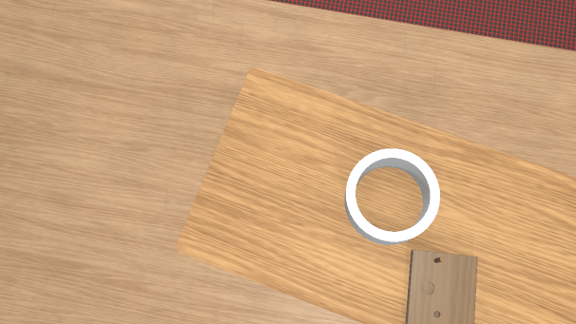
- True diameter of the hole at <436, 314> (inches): 0.3 inches
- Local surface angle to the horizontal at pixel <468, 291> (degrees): 0 deg
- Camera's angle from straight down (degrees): 12 deg
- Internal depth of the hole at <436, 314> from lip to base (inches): 0.3 inches
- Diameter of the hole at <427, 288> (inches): 0.6 inches
